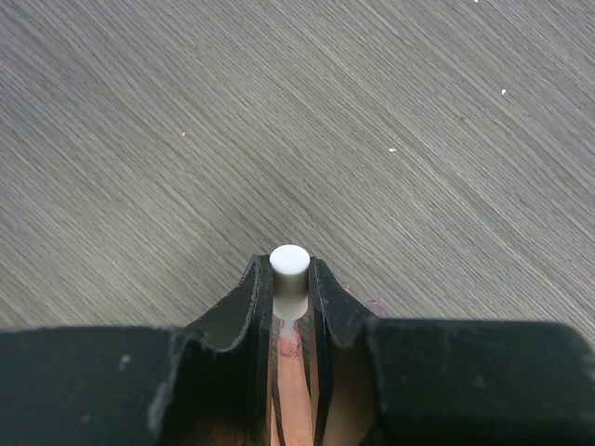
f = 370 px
The distance from the camera to the spot at pixel (383, 89) comes out to 20.0 cm.
From where the picture was taken, the spot at pixel (192, 85) is about 19.5 cm away.
The estimated depth of the spot at pixel (444, 128) from the camera is 20.0 cm.
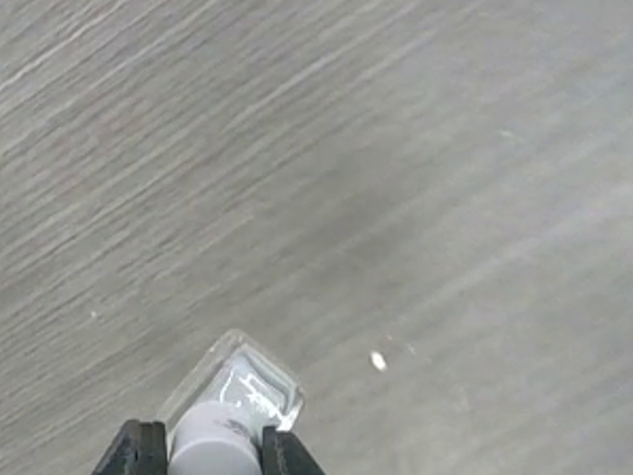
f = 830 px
The distance from the camera to the spot at pixel (257, 253) comes out to 27.3 cm.
From where the picture was taken, the spot at pixel (458, 20) is about 27.4 cm away.
The estimated depth of the spot at pixel (507, 223) from the camera is 27.2 cm.
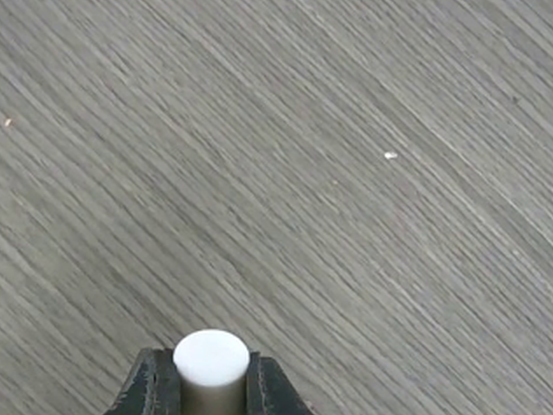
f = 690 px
The distance from the camera to the spot at pixel (406, 28) comes out to 22.0 cm.
From where the picture was taken, the spot at pixel (172, 67) is about 20.7 cm away.
The estimated depth of the spot at pixel (469, 4) from the camera is 22.5 cm.
